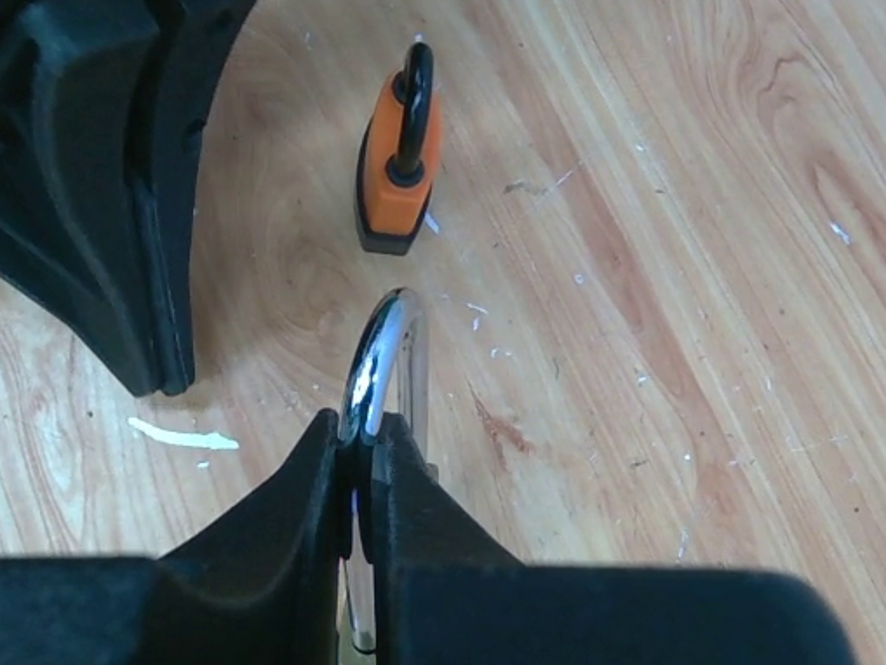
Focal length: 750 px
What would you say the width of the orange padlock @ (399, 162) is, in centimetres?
2.3 cm
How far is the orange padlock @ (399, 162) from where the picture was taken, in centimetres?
20.2 cm
